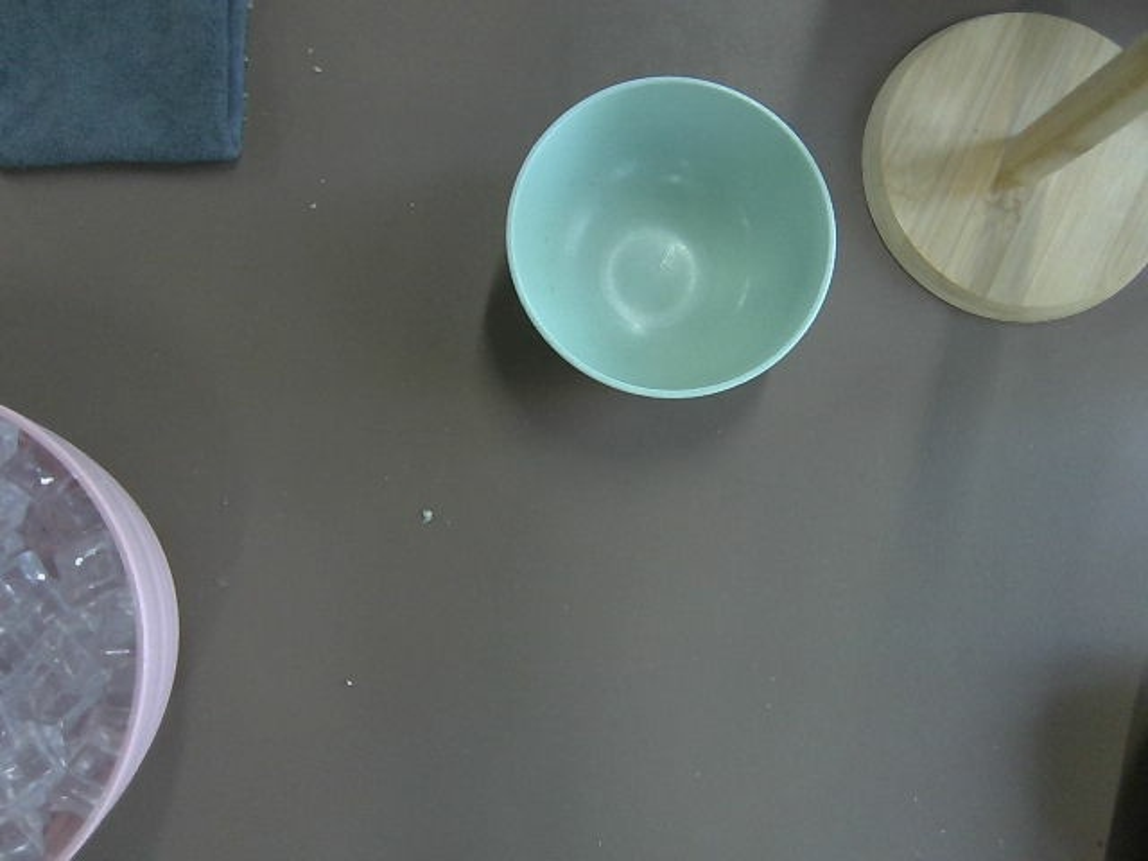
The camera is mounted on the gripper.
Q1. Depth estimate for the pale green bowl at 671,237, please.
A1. 384 mm

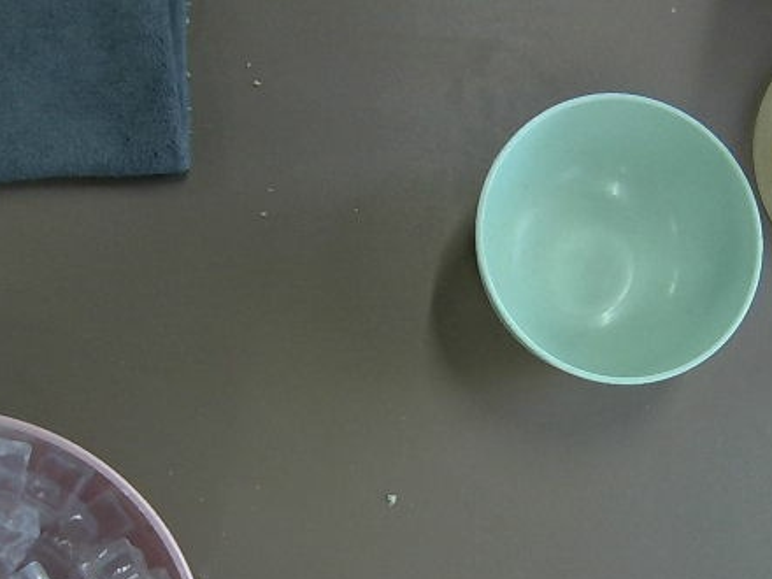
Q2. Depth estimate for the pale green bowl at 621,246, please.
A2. 414 mm

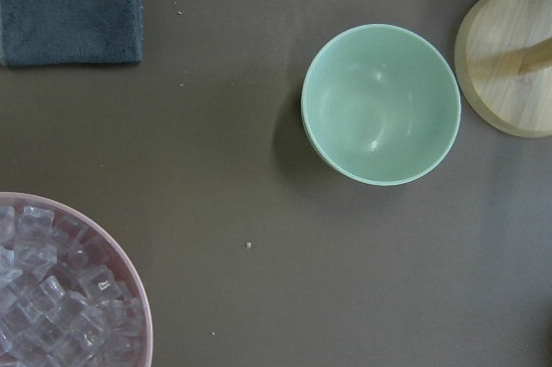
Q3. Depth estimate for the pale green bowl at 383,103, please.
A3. 421 mm

